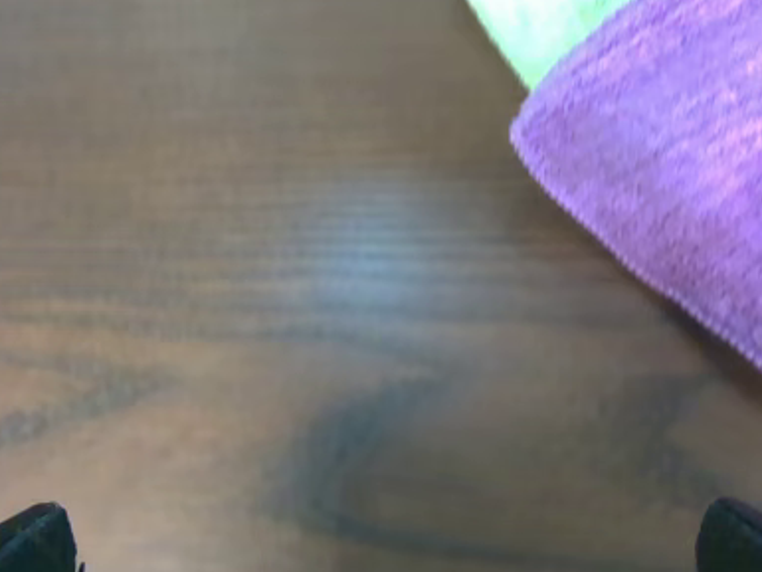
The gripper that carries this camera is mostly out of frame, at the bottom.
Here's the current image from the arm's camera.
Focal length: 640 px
1. The green cloth near (543,2): still ahead of the fingertips after they advance 40 cm in the direction they face? (Y/N)
N
2. Should the end effector go left or right so it's aligned with the green cloth near (543,2)? Tell me briefly.
The green cloth near (543,2)? right.
